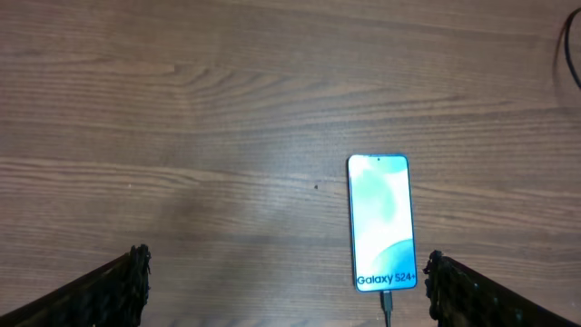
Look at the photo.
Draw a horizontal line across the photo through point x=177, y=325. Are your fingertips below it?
No.
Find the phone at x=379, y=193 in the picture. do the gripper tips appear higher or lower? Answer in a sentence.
The gripper tips are lower in the picture.
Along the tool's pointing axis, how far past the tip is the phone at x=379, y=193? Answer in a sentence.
Looking down the gripper's axis, the fingertips are behind the phone at x=379, y=193 by 9.0 inches.
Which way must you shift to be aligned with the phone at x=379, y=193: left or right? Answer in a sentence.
Relative to the gripper, the phone at x=379, y=193 is on the right.
